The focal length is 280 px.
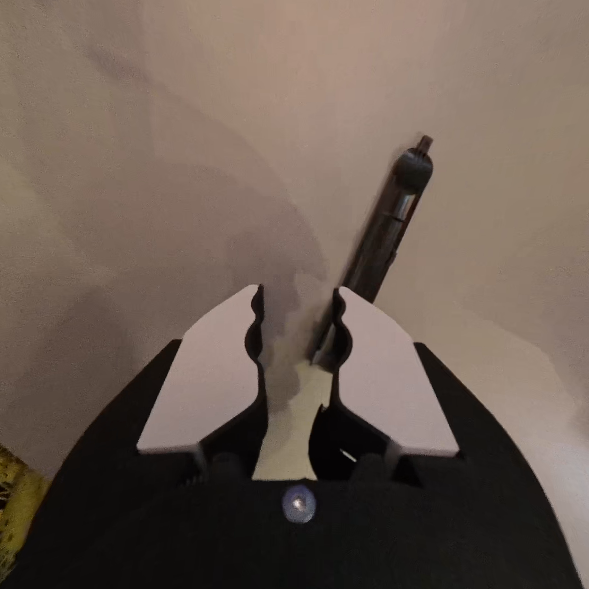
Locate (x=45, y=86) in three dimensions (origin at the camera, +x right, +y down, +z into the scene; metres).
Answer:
(-0.107, -0.088, 0.128)

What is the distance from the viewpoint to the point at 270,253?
14.9 centimetres

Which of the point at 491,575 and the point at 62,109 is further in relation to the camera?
the point at 62,109

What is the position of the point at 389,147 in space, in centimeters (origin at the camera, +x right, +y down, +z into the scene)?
(5.0, -7.6, 15.0)

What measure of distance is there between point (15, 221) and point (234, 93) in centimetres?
11.6

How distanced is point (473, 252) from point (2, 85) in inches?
9.43

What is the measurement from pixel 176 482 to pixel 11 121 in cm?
16.6

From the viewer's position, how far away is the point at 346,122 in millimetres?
145

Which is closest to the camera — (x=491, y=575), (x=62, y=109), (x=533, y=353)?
(x=491, y=575)

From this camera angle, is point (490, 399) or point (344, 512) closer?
point (344, 512)

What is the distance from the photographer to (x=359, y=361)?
84mm

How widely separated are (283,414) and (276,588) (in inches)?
4.97

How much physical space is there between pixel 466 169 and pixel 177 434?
7.23 inches

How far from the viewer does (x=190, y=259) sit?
0.473 feet

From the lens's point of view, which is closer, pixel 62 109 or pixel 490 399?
pixel 62 109

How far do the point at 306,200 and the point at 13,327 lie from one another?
0.156m

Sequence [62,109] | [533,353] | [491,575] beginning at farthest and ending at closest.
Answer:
1. [533,353]
2. [62,109]
3. [491,575]

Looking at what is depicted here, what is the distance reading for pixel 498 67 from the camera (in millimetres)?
151

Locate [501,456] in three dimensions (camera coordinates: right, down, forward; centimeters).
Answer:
(4.6, 3.6, 5.8)

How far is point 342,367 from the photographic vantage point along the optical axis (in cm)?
8.2

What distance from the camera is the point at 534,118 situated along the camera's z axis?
15.7cm

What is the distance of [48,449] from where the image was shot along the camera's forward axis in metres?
0.145

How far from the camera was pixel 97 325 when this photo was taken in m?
0.142
